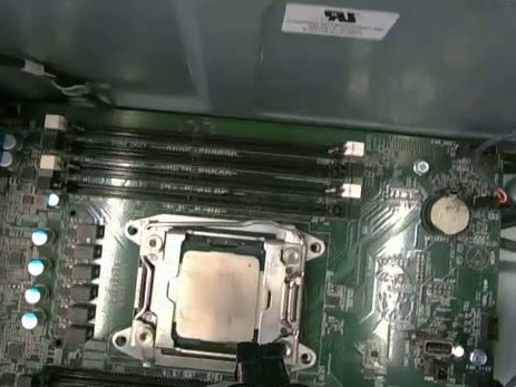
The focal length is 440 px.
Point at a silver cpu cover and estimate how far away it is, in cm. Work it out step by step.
Pixel: (220, 282)
Endpoints: (136, 287), (301, 300)
Size in pixels = √((301 - 136)² + (300 - 287)²) = 166 px
Real size ≈ 8.3 cm
Depth = focal length × real size / size in pixels = 440 × 8.3 / 166 = 22.0 cm
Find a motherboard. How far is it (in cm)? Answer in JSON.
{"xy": [104, 249], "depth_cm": 22.6}
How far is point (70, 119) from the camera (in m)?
0.225
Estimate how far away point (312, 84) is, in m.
0.176
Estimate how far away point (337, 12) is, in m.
0.117
